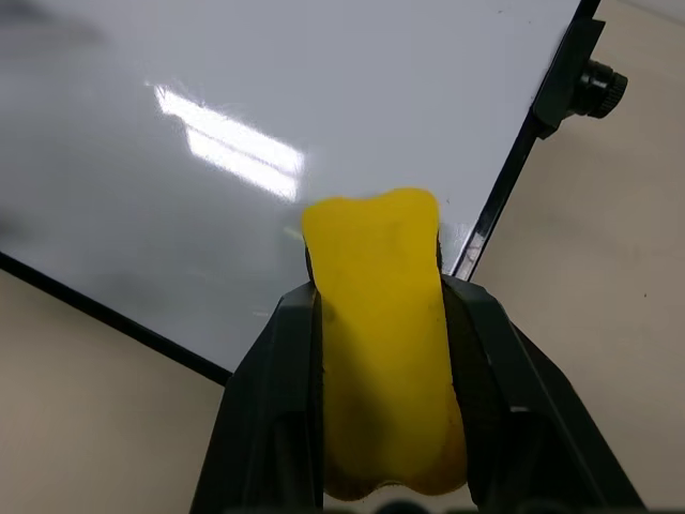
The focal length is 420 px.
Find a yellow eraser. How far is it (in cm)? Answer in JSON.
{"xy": [393, 431], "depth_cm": 8.2}
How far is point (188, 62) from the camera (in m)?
0.125
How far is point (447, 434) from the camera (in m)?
0.081
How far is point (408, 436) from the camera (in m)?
0.082
